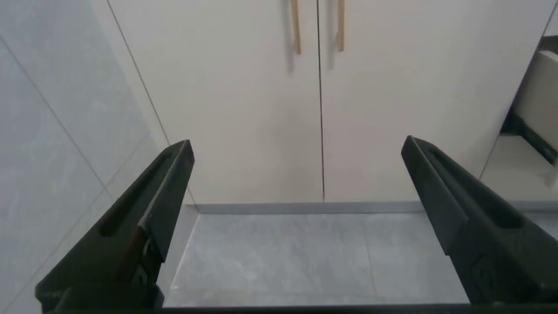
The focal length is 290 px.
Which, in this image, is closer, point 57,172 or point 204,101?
point 57,172

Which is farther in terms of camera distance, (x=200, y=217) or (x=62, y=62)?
(x=200, y=217)

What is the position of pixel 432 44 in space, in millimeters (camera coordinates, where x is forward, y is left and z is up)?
(556, -304, 230)

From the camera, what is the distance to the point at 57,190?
0.471 meters

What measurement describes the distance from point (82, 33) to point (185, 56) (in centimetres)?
18.7

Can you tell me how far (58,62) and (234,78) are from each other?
1.045ft

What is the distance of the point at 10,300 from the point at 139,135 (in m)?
0.391

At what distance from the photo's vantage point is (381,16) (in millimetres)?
531

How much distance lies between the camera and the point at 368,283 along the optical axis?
2.511ft

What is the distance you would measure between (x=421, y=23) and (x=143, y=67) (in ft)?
1.912

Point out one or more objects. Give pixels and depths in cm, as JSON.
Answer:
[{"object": "cabinet doors", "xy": [326, 87], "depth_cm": 63.3}]

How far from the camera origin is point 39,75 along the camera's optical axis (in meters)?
0.446

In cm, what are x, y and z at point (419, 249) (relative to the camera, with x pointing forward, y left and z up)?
(82.4, -41.2, -26.4)

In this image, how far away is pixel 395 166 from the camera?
2.505 ft

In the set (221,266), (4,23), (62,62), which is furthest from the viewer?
(221,266)

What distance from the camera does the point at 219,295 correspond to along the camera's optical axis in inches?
30.38

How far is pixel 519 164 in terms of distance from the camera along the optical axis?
0.737 m

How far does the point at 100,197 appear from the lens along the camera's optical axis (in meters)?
0.562
